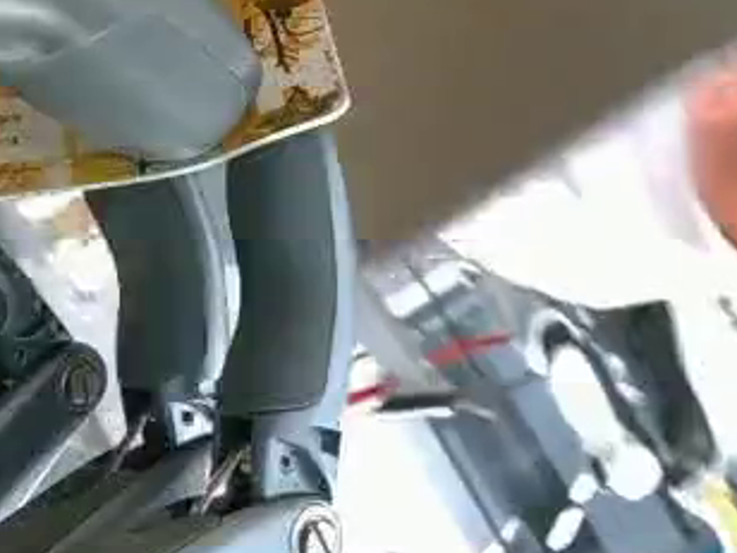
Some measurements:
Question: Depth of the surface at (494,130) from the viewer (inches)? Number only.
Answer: 13.8

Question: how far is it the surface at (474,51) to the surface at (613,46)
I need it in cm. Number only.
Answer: 4.5

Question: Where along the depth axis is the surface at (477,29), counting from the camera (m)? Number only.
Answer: 0.361

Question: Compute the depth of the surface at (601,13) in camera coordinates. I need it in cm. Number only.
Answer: 34.9

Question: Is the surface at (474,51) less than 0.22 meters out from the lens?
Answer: No.

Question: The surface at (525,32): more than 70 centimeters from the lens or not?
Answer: No.

